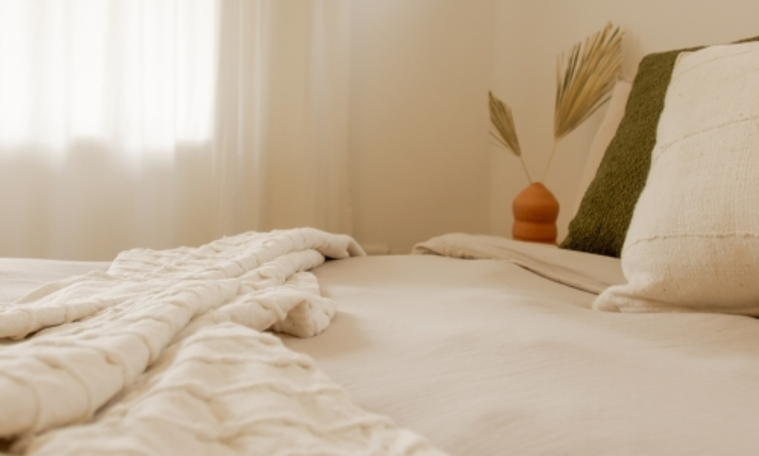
* **line length the terracotta vase located at (535, 215) to the pillow located at (604, 134):** 0.43 m
* **the point at (472, 149) distance from viewpoint:** 3.99 m
* **camera-to-pillow located at (604, 134) distance:** 2.77 m
* **nearer to lens (the point at (617, 207) / the terracotta vase):** The point at (617, 207)
* **estimated depth of the point at (374, 212):** 3.88 m
